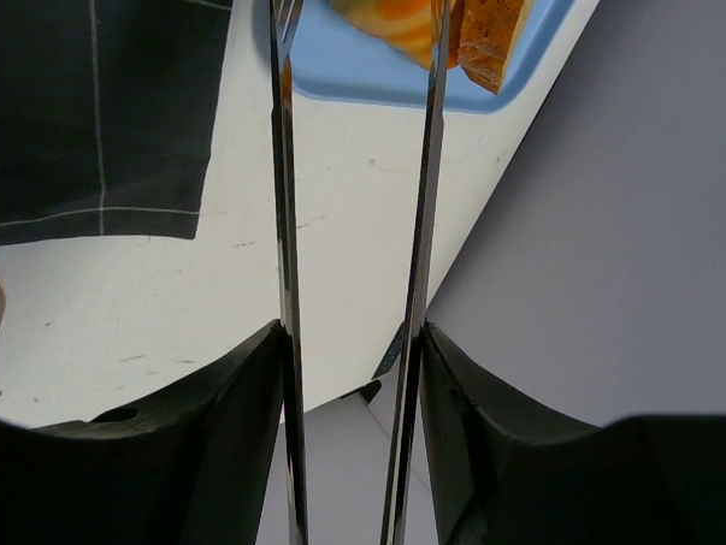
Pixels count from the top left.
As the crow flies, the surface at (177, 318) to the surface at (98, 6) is 185 millimetres.
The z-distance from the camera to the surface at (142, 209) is 230 millimetres.
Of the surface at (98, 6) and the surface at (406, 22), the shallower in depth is the surface at (98, 6).
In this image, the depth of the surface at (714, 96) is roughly 339 millimetres.
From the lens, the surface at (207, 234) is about 273 millimetres away.
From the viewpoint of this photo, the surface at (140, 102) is 199 millimetres away.
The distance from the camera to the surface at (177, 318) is 304 millimetres.
